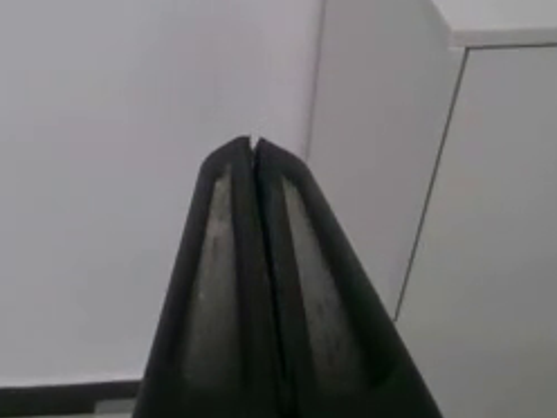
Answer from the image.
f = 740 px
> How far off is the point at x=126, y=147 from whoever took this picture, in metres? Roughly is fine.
Approx. 0.60 m.
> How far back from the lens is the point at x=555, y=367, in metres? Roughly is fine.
Approx. 0.50 m.
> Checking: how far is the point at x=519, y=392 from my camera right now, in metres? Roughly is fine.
Approx. 0.51 m.
